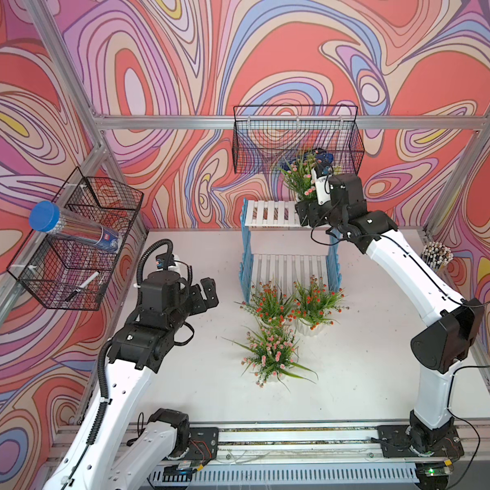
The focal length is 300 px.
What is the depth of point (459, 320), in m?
0.539
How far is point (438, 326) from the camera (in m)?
0.476
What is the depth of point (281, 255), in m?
1.119
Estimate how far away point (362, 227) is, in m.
0.578
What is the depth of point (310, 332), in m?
0.910
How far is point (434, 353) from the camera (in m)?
0.511
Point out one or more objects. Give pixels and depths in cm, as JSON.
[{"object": "blue capped pencil tube", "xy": [68, 225], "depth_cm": 66.3}]
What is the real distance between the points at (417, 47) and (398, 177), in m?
0.410
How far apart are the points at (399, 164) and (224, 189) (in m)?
0.631
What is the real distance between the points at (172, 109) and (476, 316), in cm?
93.3
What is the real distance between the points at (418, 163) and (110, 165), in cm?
105.9
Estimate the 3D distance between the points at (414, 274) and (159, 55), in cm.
83.5
